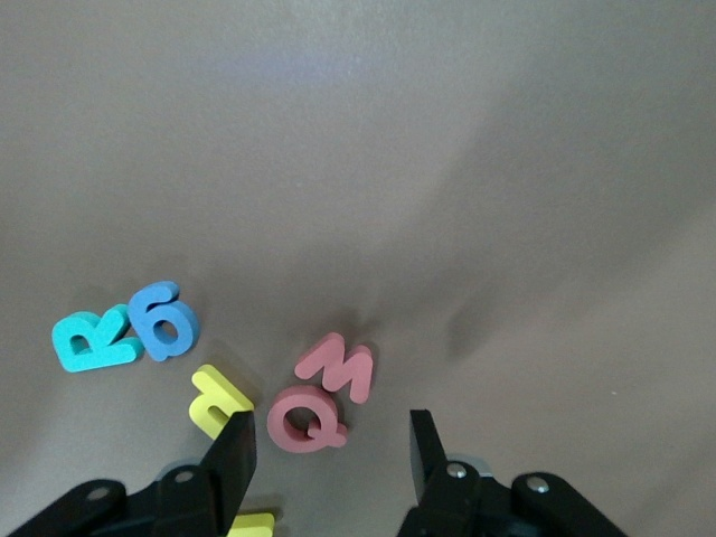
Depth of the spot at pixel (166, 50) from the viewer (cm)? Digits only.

16.4

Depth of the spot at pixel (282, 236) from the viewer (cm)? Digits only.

18.4

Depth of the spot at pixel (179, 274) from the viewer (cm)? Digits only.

18.7

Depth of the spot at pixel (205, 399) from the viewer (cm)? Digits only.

19.5

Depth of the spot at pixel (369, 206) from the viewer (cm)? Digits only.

18.1

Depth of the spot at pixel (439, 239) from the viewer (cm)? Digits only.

18.5

